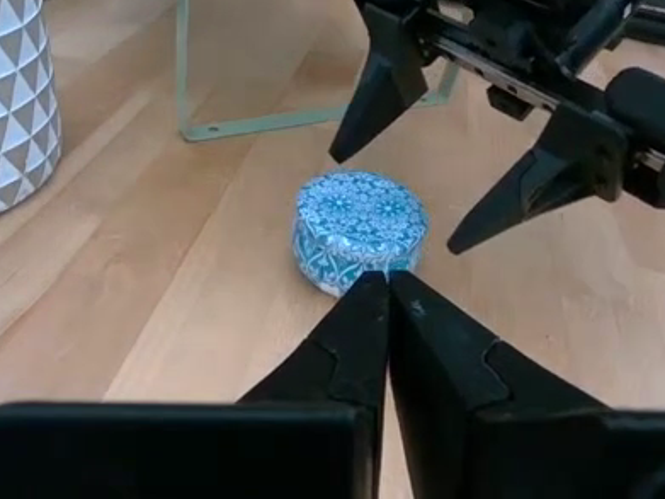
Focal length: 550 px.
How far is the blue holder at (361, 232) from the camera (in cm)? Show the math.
Actual size ≈ 6.4 cm
Edge pixels: (294, 249), (420, 203)
Apparent size = √((420 − 294)² + (249 − 203)²) = 134 px
Depth = focal length × actual size ÷ apparent size = 550 × 6.4 ÷ 134 = 26.3 cm
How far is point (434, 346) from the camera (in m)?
0.073
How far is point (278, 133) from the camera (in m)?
0.368
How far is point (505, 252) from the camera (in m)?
0.306
